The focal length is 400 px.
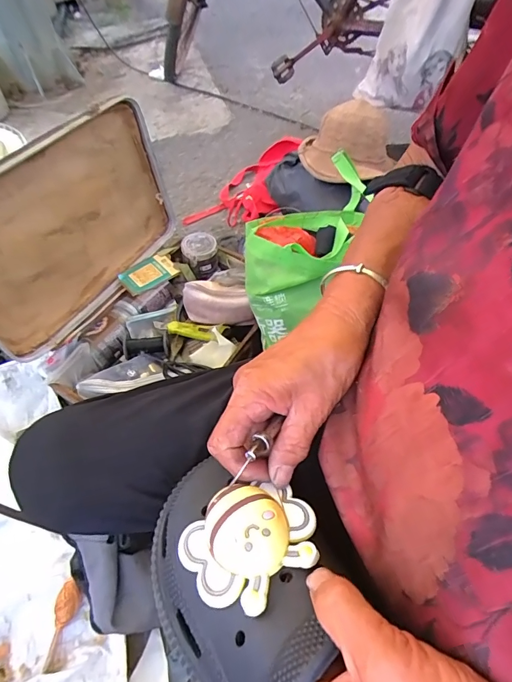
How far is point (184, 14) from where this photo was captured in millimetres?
2102

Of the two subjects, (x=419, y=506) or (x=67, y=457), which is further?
(x=67, y=457)

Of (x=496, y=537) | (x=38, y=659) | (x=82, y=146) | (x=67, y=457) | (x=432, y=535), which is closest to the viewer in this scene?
(x=496, y=537)

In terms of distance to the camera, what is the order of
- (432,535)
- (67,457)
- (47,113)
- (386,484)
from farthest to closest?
1. (47,113)
2. (67,457)
3. (386,484)
4. (432,535)

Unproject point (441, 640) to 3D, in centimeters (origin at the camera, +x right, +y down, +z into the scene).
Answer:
(8.2, 13.3, 18.0)

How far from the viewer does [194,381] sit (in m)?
0.388

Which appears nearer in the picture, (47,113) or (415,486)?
(415,486)

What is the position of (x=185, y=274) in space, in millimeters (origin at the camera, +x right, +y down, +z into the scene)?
(-180, -171, 1036)

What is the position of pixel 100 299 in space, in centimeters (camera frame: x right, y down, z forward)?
(-38.5, -10.2, 100.1)

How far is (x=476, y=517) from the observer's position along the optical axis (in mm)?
171

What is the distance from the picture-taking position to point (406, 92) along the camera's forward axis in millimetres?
1115

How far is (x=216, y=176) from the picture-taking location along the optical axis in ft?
4.725

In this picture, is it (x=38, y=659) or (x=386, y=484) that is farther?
(x=38, y=659)

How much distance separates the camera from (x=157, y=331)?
968 millimetres

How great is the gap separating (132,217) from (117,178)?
100 millimetres

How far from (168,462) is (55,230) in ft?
2.460

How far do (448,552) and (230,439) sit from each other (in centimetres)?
13.2

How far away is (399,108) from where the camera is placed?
1149 millimetres

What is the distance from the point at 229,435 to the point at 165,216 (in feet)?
3.218

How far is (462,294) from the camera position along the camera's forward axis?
0.195 meters

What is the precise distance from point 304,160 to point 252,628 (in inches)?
42.34

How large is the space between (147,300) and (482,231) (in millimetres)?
883

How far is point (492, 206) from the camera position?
199 millimetres
